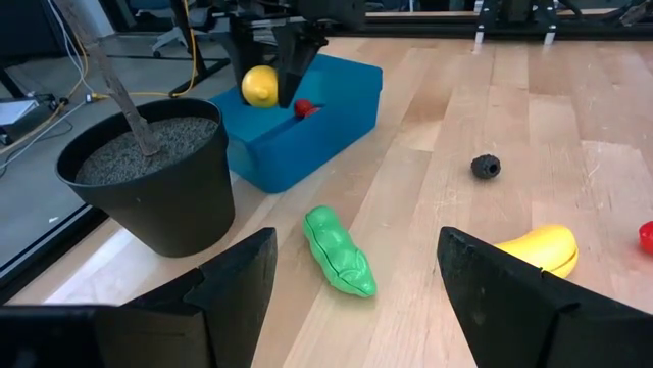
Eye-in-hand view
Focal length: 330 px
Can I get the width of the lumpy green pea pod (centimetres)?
approximately 2.8 cm

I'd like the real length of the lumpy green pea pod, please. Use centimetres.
approximately 7.8 cm

